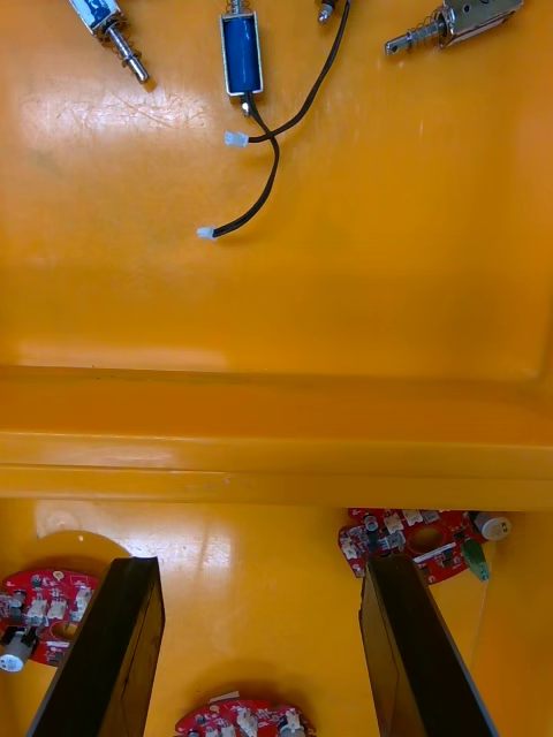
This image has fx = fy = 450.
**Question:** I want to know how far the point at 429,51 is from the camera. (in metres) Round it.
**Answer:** 0.19 metres.

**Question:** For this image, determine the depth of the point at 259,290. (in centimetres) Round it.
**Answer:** 22 centimetres.

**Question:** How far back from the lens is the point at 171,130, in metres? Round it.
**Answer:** 0.20 metres.

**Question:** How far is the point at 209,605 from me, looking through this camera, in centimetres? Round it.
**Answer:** 27 centimetres.

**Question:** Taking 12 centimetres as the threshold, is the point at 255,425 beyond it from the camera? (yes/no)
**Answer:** Yes.

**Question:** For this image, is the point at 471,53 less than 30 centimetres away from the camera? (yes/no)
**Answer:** Yes.

